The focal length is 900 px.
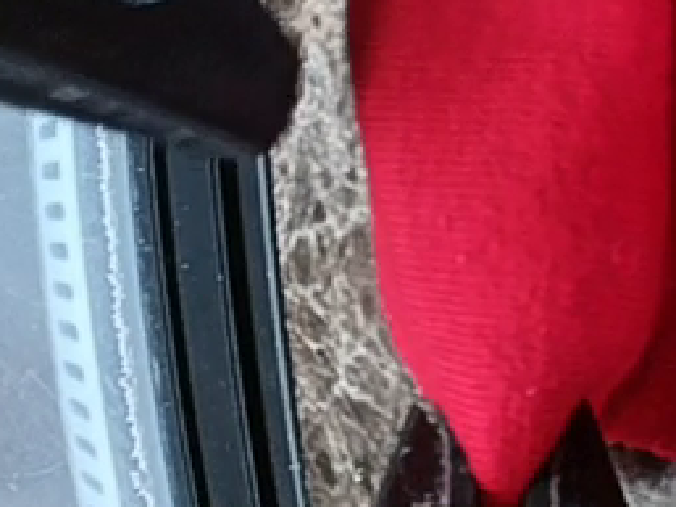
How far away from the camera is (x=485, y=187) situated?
7.4 centimetres

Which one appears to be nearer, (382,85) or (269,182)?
(382,85)

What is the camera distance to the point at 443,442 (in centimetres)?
7.4

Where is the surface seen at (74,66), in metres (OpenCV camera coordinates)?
(-0.020, -0.014, 0.067)

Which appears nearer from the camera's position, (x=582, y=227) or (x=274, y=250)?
(x=582, y=227)

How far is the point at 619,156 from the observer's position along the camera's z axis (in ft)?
0.240

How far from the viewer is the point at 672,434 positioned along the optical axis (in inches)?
3.44

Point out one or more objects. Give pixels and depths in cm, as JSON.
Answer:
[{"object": "thick roll", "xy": [506, 153], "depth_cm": 7.3}]

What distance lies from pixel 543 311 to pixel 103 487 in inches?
7.69

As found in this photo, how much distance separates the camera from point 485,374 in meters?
0.075

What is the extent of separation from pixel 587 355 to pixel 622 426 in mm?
20

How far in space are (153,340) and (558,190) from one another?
0.477 ft

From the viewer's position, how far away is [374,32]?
0.078m

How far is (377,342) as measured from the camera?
13.5cm

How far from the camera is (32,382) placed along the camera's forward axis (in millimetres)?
280

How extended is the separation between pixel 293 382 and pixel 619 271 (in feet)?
0.294

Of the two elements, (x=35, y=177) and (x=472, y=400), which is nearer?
(x=472, y=400)

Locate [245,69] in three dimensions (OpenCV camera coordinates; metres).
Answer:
(-0.008, -0.016, 0.078)
